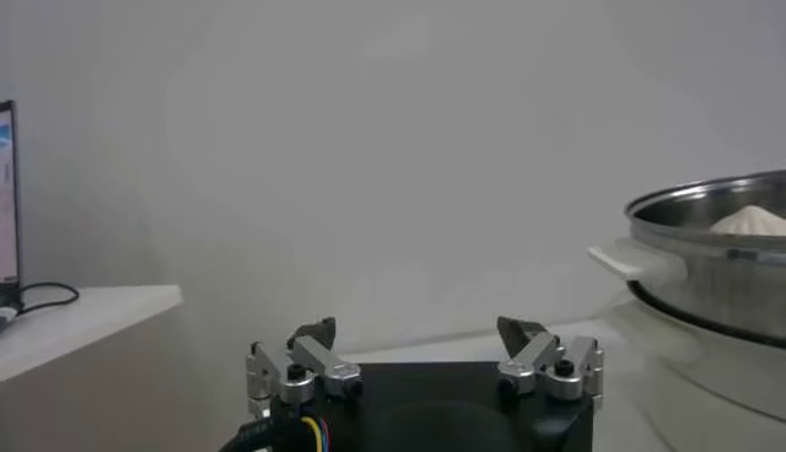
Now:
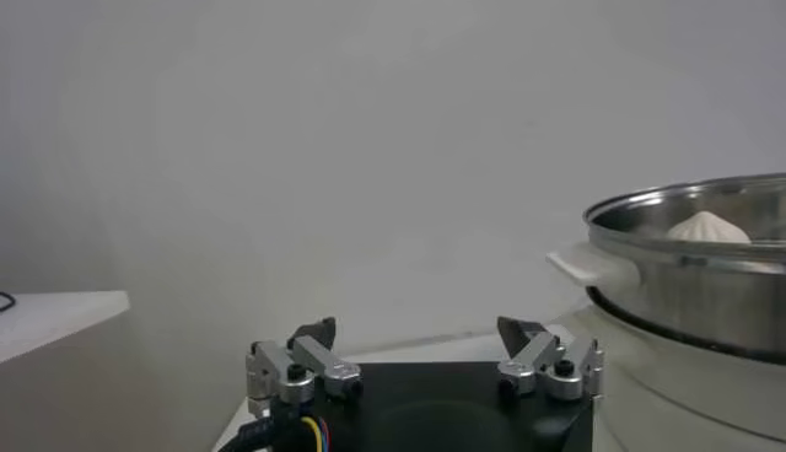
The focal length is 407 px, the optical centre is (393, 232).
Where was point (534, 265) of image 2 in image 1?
[570, 262]
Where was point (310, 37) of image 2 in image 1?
[345, 39]
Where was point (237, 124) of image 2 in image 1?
[276, 126]
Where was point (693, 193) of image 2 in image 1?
[740, 187]
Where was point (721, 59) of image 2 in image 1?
[771, 46]
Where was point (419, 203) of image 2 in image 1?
[453, 200]
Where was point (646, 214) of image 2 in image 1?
[690, 208]
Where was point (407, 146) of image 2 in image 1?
[440, 144]
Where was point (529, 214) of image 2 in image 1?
[565, 210]
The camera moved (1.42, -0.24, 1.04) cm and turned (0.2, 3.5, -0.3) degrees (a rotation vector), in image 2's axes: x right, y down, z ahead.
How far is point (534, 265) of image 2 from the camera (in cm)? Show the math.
In image 1: (570, 262)
Lens distortion: small
With the camera's turn undone = (570, 262) rotated by (-0.2, -3.5, 0.3) degrees = (541, 264)
Shift in x = 541 - 534 = 7 px, too small to triangulate
Depth by eye ≈ 64.9 cm
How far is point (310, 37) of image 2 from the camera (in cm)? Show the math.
In image 1: (345, 39)
Lens distortion: small
With the camera's turn undone = (345, 39) rotated by (-0.2, -3.5, 0.3) degrees = (321, 39)
Shift in x = 321 - 310 = 11 px
Pixels from centre = 321 - 393 = -72 px
Depth = (focal length * move right - pixels from centre * move ahead) / shift = (407 * 1.42 - (-72) * 1.04) / 11 = (577.94 - (-74.88)) / 11 = 652.82 / 11 = 59.3 cm
